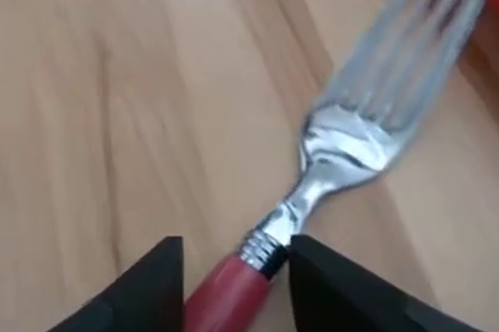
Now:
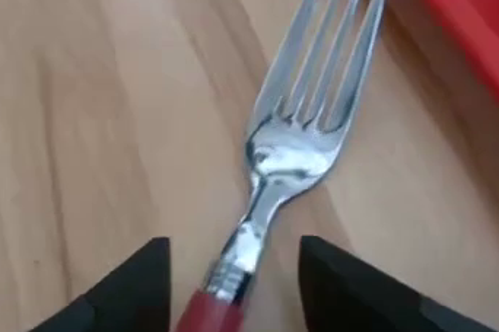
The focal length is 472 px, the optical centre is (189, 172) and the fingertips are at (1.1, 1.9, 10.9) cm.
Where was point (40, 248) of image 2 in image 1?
[90, 227]
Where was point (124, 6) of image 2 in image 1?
[187, 1]
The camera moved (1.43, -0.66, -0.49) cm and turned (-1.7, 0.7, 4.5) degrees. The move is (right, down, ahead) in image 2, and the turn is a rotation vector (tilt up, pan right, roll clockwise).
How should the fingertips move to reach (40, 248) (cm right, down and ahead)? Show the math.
Match in image 1: (90, 227)
Lens distortion: small
With the camera's turn undone = (90, 227) rotated by (1.7, -0.7, -4.5) degrees = (88, 221)
Shift in x = 88 - 40 = 48 px
Pixels from centre = 88 - 189 = -101 px
Depth = (focal length * move right - pixels from centre * move ahead) / shift = (472 * 1.43 - (-101) * (-0.49)) / 48 = (674.96 - 49.49) / 48 = 625.47 / 48 = 13.0 cm
Right of the camera = (x - centre x) * depth / focal length = (40 - 189) * 13.0 / 472 = -4.1 cm
Down from the camera = (y - centre y) * depth / focal length = (248 - 172) * 13.0 / 472 = 2.1 cm
Offset = (right, down, depth) - fingertips = (-4.1, 2.1, 13.0) - (1.1, 1.9, 10.9) = (-5.2, 0.2, 2.1) cm
If I closed now, would that point be between the fingertips? no
